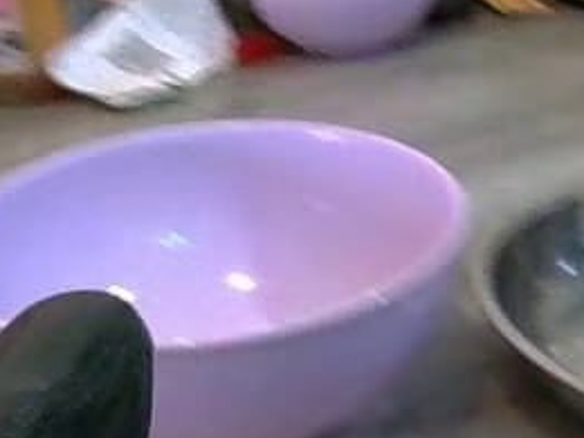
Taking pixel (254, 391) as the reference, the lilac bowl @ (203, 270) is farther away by 0.10 m.
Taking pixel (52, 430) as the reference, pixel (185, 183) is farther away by 0.24 m.
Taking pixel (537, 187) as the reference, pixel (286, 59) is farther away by 0.22 m.
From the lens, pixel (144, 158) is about 0.32 m away.
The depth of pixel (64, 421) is 0.08 m.
